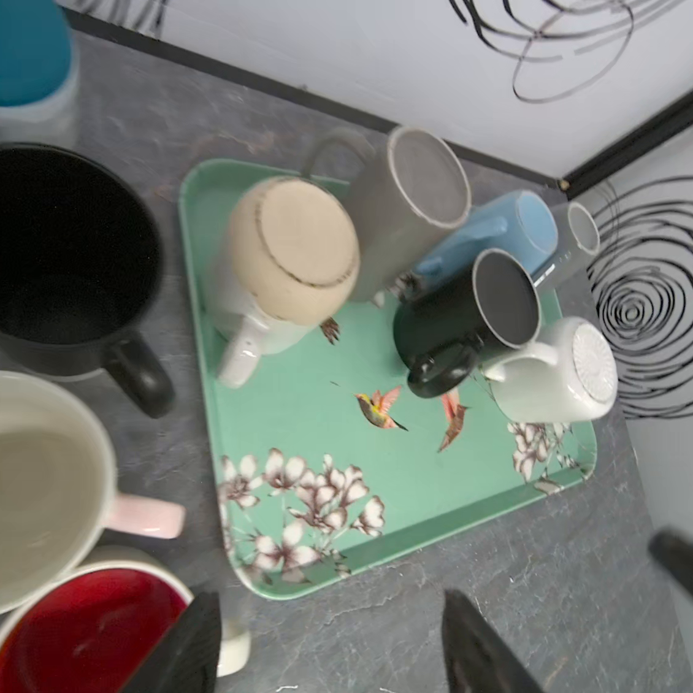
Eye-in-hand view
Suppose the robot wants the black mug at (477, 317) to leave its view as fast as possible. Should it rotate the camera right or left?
left
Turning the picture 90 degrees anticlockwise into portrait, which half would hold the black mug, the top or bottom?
top
